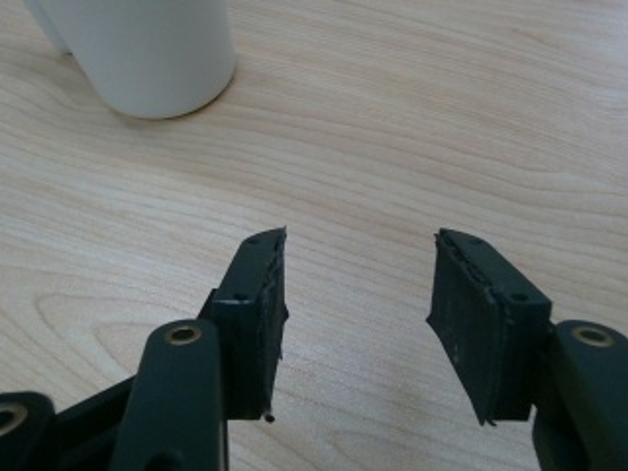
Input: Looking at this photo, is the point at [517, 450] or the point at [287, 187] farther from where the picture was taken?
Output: The point at [287, 187].
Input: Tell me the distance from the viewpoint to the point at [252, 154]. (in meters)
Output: 0.190 m.
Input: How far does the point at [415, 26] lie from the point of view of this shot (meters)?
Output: 0.233 m.
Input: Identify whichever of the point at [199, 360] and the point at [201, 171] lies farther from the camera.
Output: The point at [201, 171].
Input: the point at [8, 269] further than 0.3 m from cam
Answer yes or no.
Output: No.
